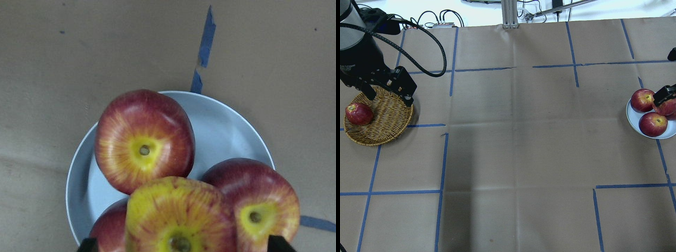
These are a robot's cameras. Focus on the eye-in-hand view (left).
alignment offset from the tool axis to the plate @ [225, 124] = 43 millimetres to the right, 67 millimetres up.
claw alignment to the apple @ [177, 232] = 4 millimetres to the left, 20 millimetres up.
camera range to the plate @ [225, 124] = 239 millimetres.
